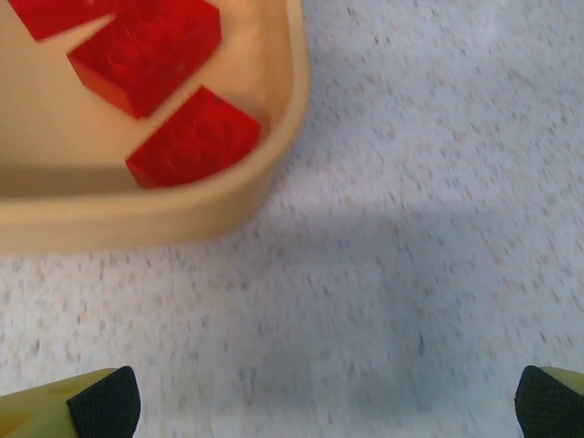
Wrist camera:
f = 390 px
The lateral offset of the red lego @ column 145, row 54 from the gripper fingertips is 7.9 centimeters to the left.
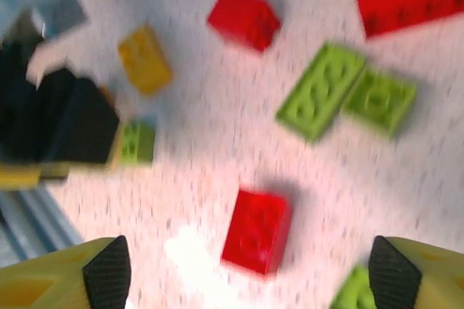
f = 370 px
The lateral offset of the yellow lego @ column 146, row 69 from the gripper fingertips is 8.2 centimeters to the left.
